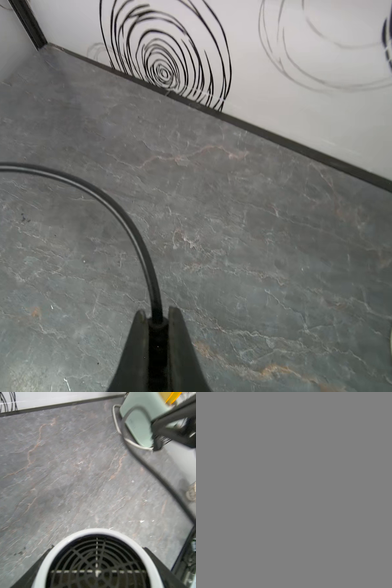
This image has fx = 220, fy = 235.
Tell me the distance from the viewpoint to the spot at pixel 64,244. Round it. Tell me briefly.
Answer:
Maybe 13 in.
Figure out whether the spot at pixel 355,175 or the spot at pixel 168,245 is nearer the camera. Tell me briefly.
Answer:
The spot at pixel 168,245 is closer to the camera.
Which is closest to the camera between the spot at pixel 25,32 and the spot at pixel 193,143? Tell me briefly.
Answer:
Closer: the spot at pixel 193,143
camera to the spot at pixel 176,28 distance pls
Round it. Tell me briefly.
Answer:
Estimated at 15 in.
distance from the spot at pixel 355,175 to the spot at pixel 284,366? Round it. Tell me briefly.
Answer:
About 11 in.
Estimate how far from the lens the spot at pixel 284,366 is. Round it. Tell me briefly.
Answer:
Maybe 11 in.
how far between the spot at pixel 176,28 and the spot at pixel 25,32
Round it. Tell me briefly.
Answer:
It's about 20 in.
